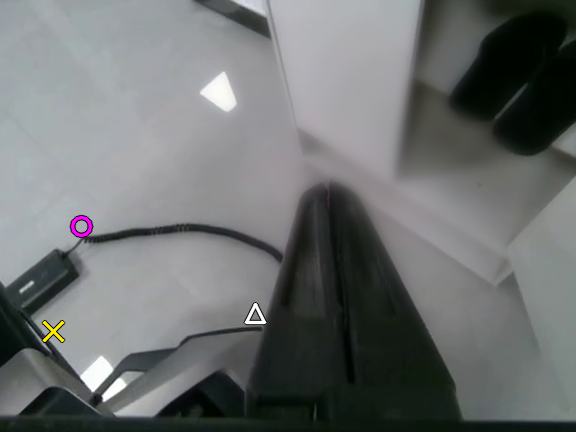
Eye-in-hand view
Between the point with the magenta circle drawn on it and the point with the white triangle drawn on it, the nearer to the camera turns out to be the point with the white triangle drawn on it.
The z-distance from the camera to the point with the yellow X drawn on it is 1004 millimeters.
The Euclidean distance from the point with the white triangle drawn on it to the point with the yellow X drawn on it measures 521 millimeters.
